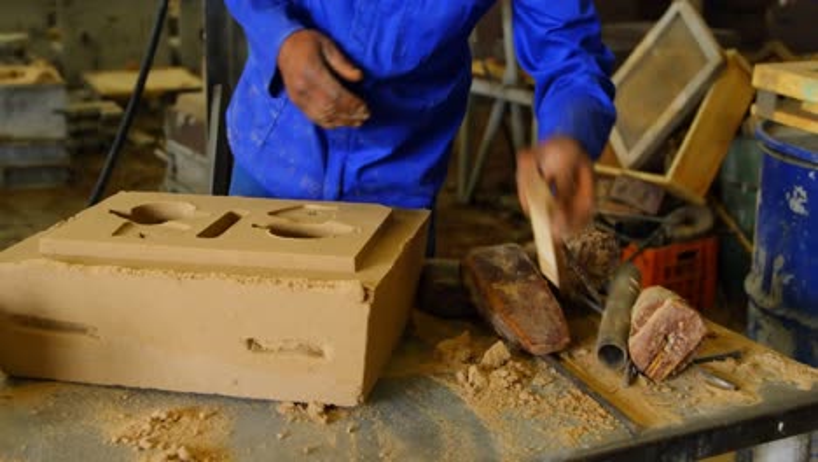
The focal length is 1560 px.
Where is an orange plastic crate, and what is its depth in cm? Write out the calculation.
Location: (682, 268)
Edge pixels: (623, 254), (715, 279)
Apparent size = sqrt((715 - 623)^2 + (279 - 254)^2) = 95 px
Actual size ≈ 25.0 cm
Distance from the camera = focal length * actual size / apparent size = 1560 * 25.0 / 95 = 410.5 cm
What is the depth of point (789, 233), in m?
3.16
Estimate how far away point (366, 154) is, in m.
2.56
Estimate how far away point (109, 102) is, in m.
5.73
